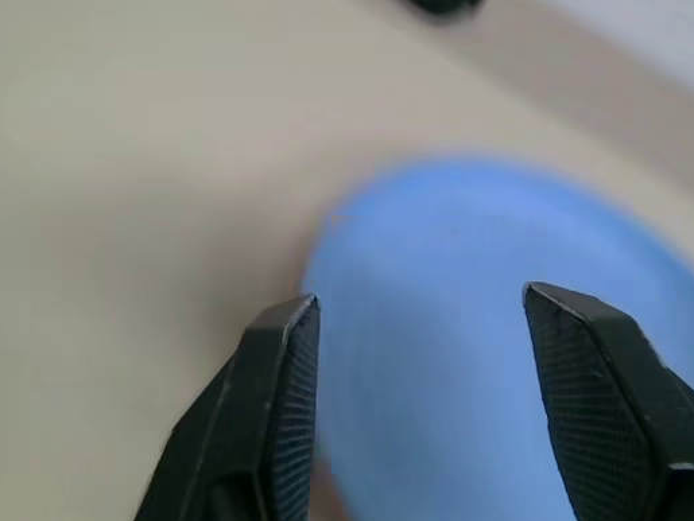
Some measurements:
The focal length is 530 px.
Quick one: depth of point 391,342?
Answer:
Roughly 0.18 m
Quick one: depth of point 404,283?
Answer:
Roughly 0.20 m
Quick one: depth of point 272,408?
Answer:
Roughly 0.07 m
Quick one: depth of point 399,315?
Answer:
Roughly 0.19 m
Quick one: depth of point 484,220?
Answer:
Roughly 0.24 m
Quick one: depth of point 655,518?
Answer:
Roughly 0.06 m
